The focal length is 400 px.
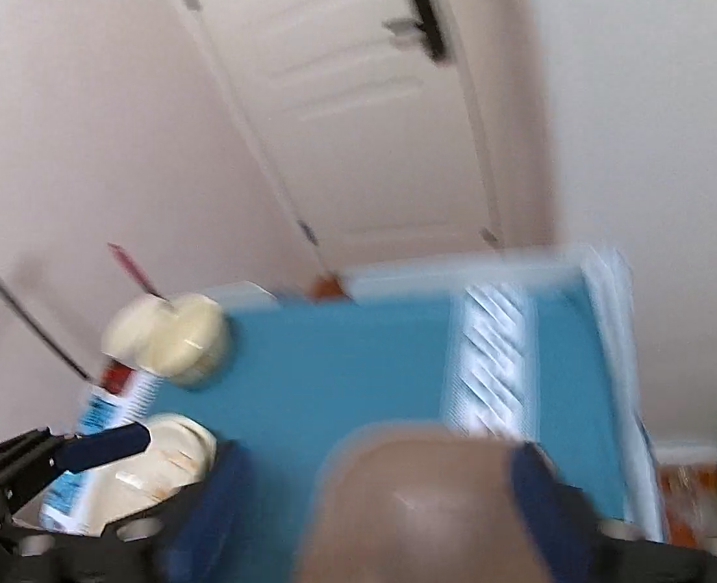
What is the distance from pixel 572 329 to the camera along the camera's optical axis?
1.073 feet

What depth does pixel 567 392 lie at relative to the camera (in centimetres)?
28.7

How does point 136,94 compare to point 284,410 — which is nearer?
point 284,410

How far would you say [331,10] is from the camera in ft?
3.452

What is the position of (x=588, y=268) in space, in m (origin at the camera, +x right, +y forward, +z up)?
(0.213, 0.329, 0.028)

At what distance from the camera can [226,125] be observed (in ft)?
4.541

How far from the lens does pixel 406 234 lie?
1.630 m

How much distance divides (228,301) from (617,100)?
57.6 centimetres

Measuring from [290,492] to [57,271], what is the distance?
86.3 cm

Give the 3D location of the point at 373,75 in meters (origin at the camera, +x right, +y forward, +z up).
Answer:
(0.042, 1.196, 0.725)

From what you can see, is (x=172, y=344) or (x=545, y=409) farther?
(x=172, y=344)

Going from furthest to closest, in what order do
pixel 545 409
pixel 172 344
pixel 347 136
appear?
pixel 347 136
pixel 172 344
pixel 545 409

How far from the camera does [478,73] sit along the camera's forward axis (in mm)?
1104

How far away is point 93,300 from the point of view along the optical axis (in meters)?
0.874

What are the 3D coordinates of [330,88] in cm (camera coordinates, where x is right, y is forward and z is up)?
(-10.2, 126.2, 71.2)

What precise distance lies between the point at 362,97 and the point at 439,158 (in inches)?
13.73

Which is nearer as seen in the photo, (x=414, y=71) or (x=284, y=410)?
(x=284, y=410)

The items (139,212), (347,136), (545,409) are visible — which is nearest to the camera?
(545,409)

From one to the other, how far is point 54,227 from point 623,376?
3.677 ft

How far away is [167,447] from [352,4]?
127.0 centimetres

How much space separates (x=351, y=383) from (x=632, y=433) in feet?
0.859

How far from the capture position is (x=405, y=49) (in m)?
1.103

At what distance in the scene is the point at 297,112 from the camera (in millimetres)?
1355
